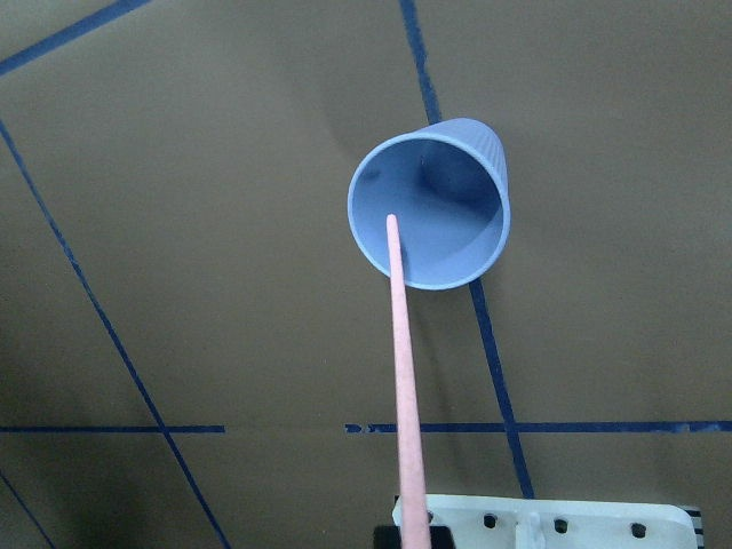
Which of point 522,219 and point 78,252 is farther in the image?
point 78,252

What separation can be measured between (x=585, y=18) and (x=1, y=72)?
0.471 metres

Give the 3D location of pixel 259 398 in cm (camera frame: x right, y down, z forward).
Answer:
(-10.9, 12.7, 53.3)

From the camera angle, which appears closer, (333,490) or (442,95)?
(442,95)

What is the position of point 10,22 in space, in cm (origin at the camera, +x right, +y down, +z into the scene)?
(-29.3, -20.6, 43.2)

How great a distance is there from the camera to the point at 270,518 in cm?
62.0

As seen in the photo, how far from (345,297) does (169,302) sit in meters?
0.190

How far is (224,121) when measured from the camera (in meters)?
0.405

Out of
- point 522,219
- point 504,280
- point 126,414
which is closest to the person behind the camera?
point 522,219

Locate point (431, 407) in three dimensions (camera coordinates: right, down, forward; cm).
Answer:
(5.6, 11.8, 46.2)

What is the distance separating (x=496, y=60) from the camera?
32.1 centimetres

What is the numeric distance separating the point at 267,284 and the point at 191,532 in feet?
1.414

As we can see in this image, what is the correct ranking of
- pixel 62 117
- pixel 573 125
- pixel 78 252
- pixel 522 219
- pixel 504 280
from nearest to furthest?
pixel 573 125
pixel 522 219
pixel 504 280
pixel 62 117
pixel 78 252

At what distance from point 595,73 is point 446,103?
89mm

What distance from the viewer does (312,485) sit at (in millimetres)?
565

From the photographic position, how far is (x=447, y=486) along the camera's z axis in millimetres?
497

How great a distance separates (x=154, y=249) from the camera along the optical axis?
0.491 m

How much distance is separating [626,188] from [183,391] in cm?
46.9

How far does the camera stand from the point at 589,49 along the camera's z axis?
0.990ft

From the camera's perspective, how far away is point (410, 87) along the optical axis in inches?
13.64

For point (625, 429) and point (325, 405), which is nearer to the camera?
point (625, 429)

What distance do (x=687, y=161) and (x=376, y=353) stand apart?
10.56 inches

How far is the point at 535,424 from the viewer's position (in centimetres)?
43.0
